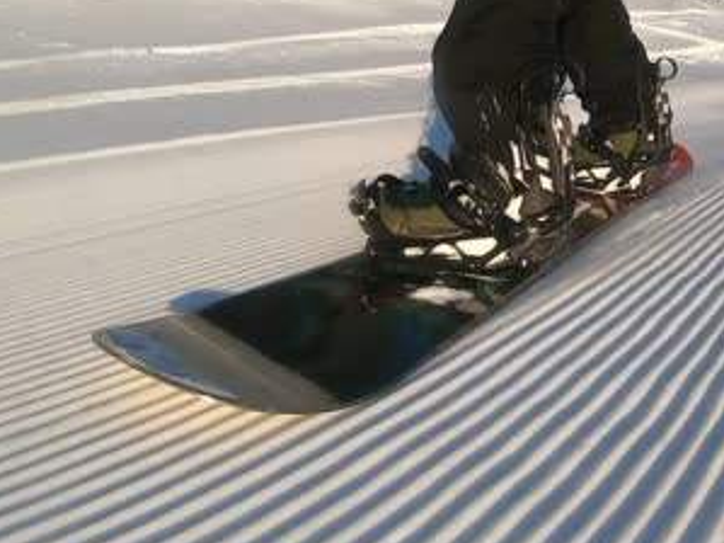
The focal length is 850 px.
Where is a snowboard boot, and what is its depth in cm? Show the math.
Location: (480, 190)
Edge pixels: (376, 258), (570, 132)
Size in the image = √((570 − 376)² + (258 − 132)²) = 231 px
Physical size ≈ 33.4 cm
Distance from the camera = focal length × physical size ÷ size in the image = 850 × 33.4 ÷ 231 = 122.9 cm
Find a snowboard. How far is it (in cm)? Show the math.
Location: (342, 321)
Edge pixels: (129, 364), (691, 166)
Size in the image = √((691 − 129)² + (364 − 166)²) = 596 px
Physical size ≈ 83.9 cm
Distance from the camera = focal length × physical size ÷ size in the image = 850 × 83.9 ÷ 596 = 119.7 cm
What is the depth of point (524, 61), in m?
1.232
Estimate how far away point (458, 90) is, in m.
1.232
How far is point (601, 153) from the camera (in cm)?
130.9
